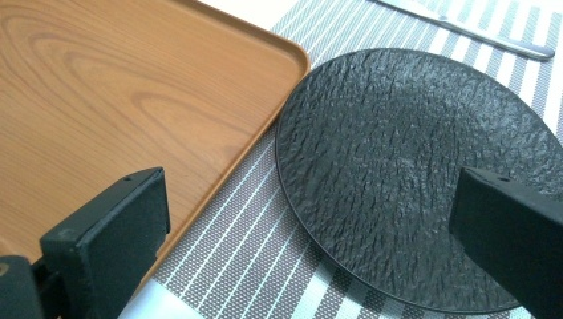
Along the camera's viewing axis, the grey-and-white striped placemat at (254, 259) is 19.0 cm out.
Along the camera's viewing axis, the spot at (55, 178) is 20.8 cm out.
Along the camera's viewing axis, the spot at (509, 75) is 27.8 cm out.
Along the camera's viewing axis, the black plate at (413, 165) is 21.4 cm out.
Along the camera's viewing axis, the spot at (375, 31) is 30.3 cm out.
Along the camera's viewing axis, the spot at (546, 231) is 6.4 cm out.
